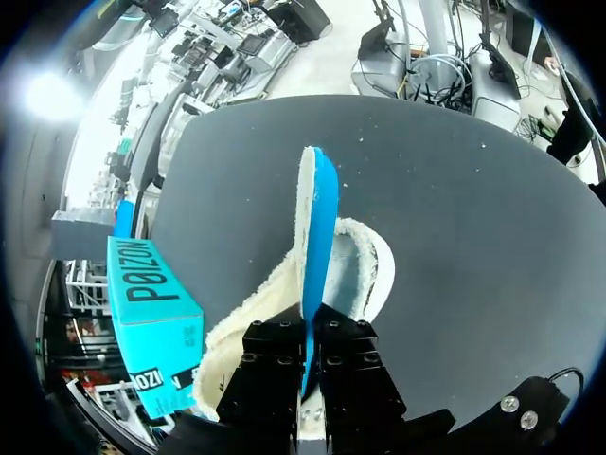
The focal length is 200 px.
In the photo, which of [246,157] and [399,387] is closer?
[399,387]

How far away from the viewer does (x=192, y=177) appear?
1.168 feet

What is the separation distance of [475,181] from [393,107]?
112mm

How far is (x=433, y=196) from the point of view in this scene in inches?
5.71

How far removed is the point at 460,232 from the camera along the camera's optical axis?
131 millimetres

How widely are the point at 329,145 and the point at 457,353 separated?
9.53 inches

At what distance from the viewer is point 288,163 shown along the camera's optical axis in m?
0.226

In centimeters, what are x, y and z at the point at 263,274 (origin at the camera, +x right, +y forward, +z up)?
(-5.3, 22.6, -4.7)

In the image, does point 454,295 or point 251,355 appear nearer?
point 251,355

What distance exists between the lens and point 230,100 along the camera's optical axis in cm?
158.2

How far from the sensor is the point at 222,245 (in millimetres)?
271

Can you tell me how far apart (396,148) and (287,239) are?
0.477 ft

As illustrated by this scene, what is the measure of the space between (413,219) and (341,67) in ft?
4.964

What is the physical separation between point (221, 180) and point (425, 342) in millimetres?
343

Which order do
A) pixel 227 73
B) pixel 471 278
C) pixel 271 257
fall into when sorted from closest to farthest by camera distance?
pixel 471 278, pixel 271 257, pixel 227 73

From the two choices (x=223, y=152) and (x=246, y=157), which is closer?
(x=246, y=157)

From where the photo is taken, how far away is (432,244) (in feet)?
0.469

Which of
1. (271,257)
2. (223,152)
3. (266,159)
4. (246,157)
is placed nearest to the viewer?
(271,257)

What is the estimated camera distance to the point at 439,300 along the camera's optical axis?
133mm

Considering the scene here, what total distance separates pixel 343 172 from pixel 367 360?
6.57 inches

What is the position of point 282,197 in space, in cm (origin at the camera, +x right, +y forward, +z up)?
(-3.1, 22.3, 4.1)

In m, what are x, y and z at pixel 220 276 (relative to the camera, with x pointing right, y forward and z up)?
(-0.131, 0.269, -0.062)

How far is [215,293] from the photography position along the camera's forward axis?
10.77 inches
